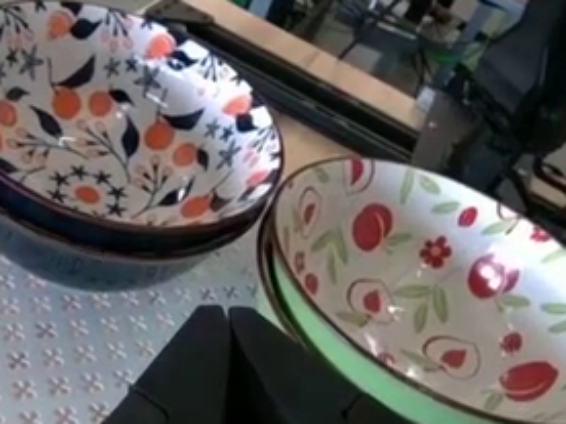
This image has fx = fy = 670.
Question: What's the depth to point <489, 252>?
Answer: 10.7 inches.

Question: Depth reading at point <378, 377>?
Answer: 7.0 inches.

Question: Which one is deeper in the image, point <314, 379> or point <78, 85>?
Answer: Point <78, 85>.

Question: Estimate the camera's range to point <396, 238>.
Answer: 11.0 inches.

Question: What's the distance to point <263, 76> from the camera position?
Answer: 29.0 inches.

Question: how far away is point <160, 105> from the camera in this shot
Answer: 10.7 inches.

